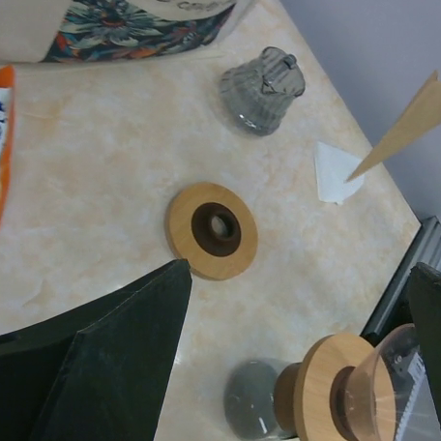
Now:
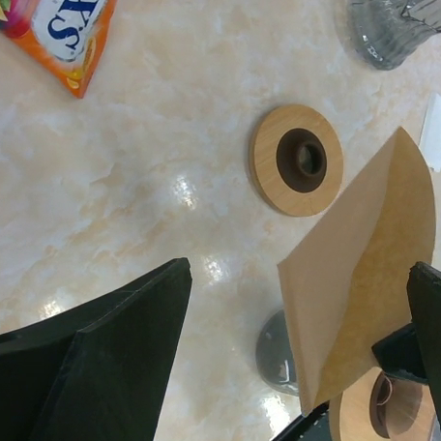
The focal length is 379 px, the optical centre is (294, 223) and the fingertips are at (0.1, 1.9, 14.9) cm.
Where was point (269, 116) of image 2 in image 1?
[176, 200]
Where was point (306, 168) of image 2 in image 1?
[222, 235]
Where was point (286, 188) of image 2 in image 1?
[209, 256]
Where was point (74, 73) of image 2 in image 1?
out of view
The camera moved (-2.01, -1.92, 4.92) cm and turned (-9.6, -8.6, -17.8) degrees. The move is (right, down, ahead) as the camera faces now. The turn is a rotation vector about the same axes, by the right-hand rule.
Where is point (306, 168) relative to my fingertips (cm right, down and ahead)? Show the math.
In image 1: (222, 235)
Lens distortion: small
With the camera's turn undone = (222, 235) rotated by (9.6, 8.6, 17.8) degrees = (288, 159)
Parallax in x = 288 - 306 = -18 px
Pixels from centre = 288 - 294 = -6 px
Depth = (focal length * move right - pixels from centre * move ahead) / parallax = (379 * (-2.01) - (-6) * 4.92) / (-18) = (-761.79 - (-29.52)) / (-18) = -732.27 / (-18) = 40.7 cm
Right of the camera = (x - centre x) * depth / focal length = (306 - 294) * 40.7 / 379 = 1.3 cm
Down from the camera = (y - centre y) * depth / focal length = (168 - 223) * 40.7 / 379 = -5.9 cm
Offset = (right, down, depth) - fingertips = (1.3, -5.9, 40.7) - (0.1, 1.9, 14.9) = (1.2, -7.8, 25.8) cm
If I closed now, would that point be between the fingertips? no
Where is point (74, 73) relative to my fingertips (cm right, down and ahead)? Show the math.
In image 1: out of view, so can't triangulate
Estimated depth ~ 26.3 cm
Right of the camera ~ -15.4 cm
Down from the camera ~ -10.5 cm
Offset = (right, down, depth) - fingertips = (-15.4, -10.5, 26.3) - (0.1, 1.9, 14.9) = (-15.5, -12.4, 11.4) cm
If I closed now, would that point be between the fingertips? no
